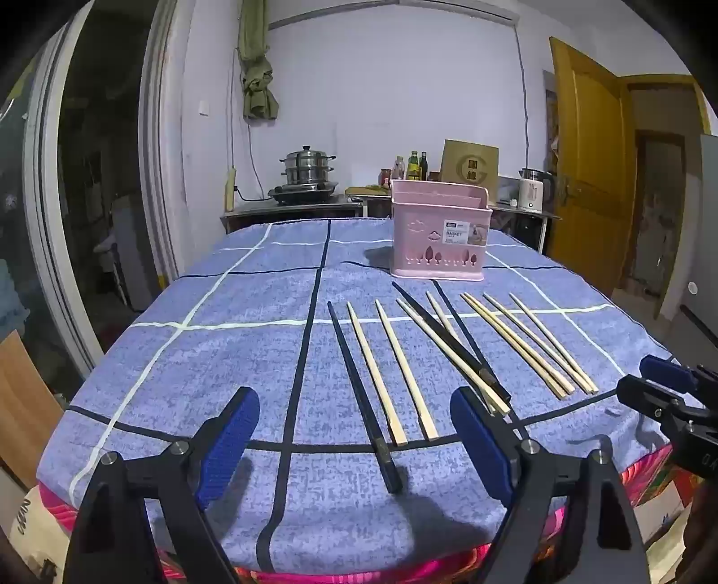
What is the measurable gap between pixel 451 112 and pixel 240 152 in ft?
4.360

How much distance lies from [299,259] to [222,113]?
1.273m

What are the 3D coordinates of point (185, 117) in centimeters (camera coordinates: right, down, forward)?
(-74.8, -86.4, 80.0)

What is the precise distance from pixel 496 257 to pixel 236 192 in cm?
138.6

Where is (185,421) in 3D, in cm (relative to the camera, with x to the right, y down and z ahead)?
(-13.0, 8.1, 17.0)

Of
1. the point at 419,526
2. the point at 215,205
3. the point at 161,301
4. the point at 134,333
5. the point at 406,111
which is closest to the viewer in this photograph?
the point at 419,526

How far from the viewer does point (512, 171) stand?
1.467 metres

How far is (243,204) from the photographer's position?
1423mm

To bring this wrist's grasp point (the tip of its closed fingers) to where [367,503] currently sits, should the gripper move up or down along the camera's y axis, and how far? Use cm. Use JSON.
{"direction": "down", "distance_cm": 7.0}

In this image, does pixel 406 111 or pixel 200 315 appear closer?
pixel 200 315

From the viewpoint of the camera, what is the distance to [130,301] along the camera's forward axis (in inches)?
60.96

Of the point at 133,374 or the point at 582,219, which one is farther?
the point at 582,219

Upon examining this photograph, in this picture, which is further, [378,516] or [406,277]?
[406,277]

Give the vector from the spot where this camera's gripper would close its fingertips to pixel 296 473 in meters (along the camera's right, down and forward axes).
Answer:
(-0.035, 0.061, 0.013)

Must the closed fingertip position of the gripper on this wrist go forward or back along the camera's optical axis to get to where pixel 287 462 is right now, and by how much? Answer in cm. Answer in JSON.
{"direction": "forward", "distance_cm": 1.9}

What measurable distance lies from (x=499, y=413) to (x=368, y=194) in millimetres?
1227

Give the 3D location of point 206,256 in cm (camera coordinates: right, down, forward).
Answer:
(-31.7, -12.3, 51.6)

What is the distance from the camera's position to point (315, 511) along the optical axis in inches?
4.77

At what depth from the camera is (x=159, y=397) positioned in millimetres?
186

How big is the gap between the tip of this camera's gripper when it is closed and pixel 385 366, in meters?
0.103

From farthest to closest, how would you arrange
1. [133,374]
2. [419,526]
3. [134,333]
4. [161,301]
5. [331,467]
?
[161,301]
[134,333]
[133,374]
[331,467]
[419,526]

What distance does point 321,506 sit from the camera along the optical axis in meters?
0.125

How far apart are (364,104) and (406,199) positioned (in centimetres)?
150.3

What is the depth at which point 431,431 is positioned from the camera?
0.169m

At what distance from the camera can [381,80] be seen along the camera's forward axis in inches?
49.79

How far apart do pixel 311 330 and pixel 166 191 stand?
113.7 cm

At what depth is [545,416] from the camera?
168 millimetres
